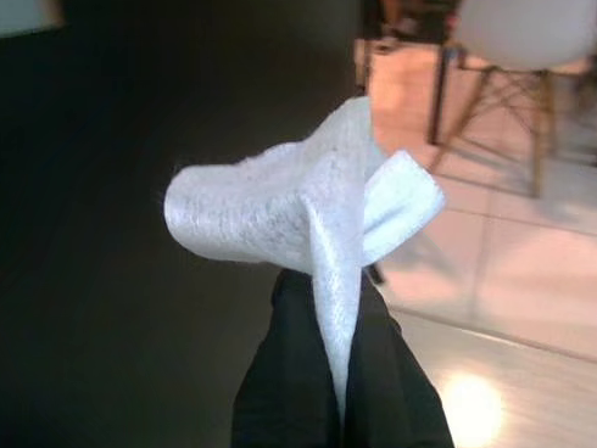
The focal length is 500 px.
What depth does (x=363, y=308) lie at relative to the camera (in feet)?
0.262

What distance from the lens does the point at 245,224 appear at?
3.50 inches

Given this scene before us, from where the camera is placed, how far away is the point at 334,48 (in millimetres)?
906

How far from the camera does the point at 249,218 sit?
0.288 feet

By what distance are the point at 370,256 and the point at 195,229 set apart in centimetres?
3.6

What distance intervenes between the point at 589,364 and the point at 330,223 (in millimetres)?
1197

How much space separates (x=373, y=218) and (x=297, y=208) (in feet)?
0.060

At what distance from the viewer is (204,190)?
0.099 meters

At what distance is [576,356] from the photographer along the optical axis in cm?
108.3

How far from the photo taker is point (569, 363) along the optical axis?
1.069 m

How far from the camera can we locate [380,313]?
82 mm

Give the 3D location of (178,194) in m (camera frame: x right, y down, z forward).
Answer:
(-0.026, -0.006, 0.105)

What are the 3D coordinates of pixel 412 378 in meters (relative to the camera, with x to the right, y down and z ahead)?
(0.017, 0.023, 0.074)

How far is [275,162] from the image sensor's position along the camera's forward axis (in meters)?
0.096

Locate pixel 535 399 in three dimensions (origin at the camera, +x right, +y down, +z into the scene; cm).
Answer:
(46.8, 34.9, 100.4)

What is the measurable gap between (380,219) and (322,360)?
0.030 meters
